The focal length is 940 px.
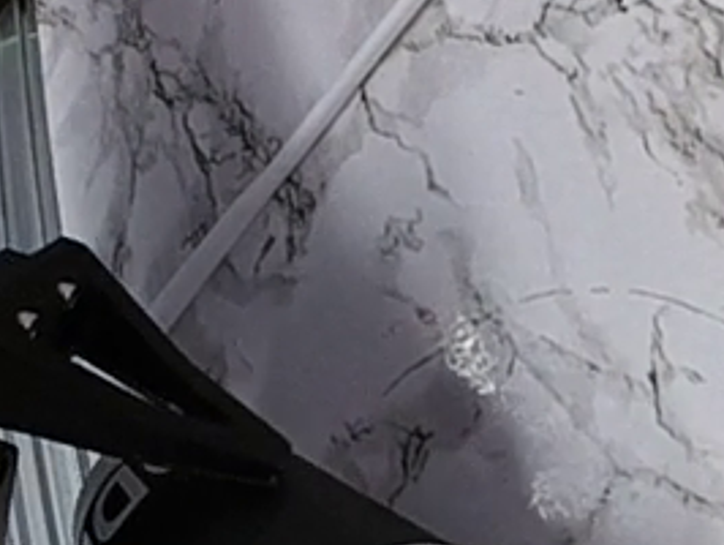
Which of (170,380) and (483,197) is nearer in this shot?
(170,380)

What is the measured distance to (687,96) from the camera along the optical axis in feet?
0.726

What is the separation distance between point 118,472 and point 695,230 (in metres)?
0.147

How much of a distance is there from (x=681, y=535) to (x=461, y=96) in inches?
5.36

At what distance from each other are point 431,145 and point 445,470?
0.092 m

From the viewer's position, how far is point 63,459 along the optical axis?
0.350 meters

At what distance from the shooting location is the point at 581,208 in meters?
0.232

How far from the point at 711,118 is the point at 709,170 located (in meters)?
0.013

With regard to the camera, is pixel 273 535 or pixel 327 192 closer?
pixel 273 535

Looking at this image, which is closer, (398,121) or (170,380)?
(170,380)

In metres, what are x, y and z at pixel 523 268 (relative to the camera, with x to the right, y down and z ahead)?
(0.041, -0.001, 0.238)

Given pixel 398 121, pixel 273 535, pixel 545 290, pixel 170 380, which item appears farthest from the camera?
pixel 398 121

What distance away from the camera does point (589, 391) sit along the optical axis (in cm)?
21.8

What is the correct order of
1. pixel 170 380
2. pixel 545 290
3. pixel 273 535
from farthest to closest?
1. pixel 545 290
2. pixel 170 380
3. pixel 273 535

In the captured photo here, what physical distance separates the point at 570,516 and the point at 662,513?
0.077 feet

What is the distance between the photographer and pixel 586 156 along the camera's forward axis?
0.235 metres

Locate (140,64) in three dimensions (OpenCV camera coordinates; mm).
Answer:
(-91, -88, 378)

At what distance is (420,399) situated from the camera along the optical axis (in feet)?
0.813

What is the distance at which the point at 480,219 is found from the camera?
0.823 feet

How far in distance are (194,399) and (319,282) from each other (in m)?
0.083

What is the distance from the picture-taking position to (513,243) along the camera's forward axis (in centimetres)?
24.2

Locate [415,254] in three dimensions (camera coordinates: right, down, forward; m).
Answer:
(0.015, -0.005, 0.261)

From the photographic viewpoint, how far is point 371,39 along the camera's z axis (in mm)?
291
